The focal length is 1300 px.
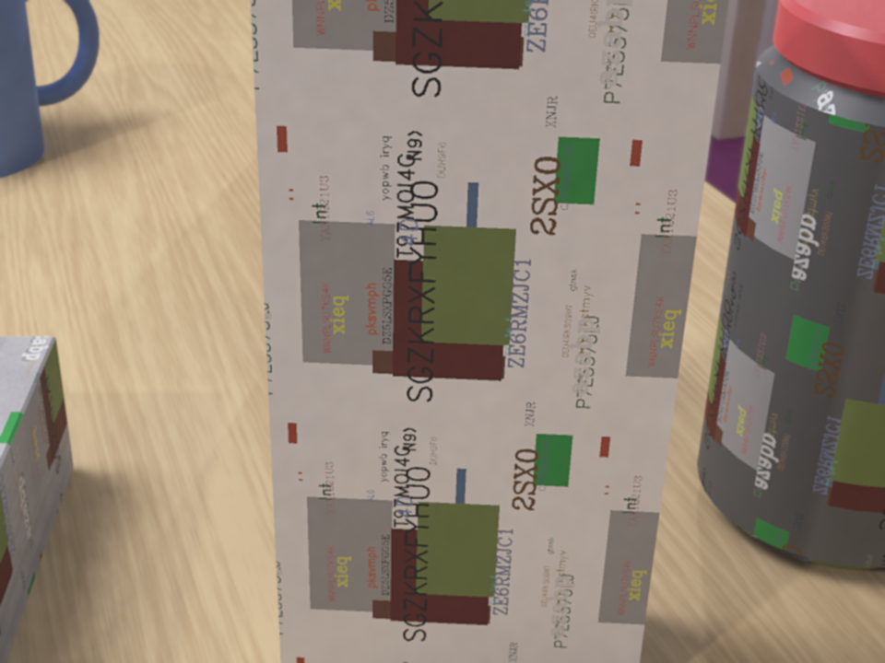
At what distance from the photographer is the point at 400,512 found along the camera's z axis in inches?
11.64

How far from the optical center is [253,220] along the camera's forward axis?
1.849 feet

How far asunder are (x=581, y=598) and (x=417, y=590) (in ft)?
0.126

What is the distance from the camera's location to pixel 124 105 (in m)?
0.685

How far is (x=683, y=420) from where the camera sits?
17.10 inches

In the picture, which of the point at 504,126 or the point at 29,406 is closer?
the point at 504,126

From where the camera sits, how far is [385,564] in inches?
11.93

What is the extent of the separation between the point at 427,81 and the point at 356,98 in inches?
0.55

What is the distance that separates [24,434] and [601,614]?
157 mm

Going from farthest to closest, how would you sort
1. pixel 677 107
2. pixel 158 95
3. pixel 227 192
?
pixel 158 95, pixel 227 192, pixel 677 107

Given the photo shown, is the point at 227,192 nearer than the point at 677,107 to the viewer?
No

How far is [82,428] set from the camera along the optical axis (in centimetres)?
42.1

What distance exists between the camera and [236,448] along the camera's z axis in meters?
0.413

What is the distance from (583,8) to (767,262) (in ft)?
0.407

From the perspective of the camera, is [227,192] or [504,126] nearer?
[504,126]

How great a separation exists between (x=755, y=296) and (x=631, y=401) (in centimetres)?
8.4

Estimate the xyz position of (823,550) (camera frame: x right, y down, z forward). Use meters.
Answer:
(0.105, 0.060, 0.360)

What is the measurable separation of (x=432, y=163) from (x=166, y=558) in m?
0.166

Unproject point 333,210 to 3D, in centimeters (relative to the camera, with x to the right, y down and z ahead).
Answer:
(-2.2, -2.4, 26.0)

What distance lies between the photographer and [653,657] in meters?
0.336

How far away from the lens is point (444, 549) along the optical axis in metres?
0.300

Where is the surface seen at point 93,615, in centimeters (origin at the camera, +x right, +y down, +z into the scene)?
(-9.2, 7.5, 34.4)

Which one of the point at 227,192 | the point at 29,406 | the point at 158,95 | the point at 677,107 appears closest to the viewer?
the point at 677,107
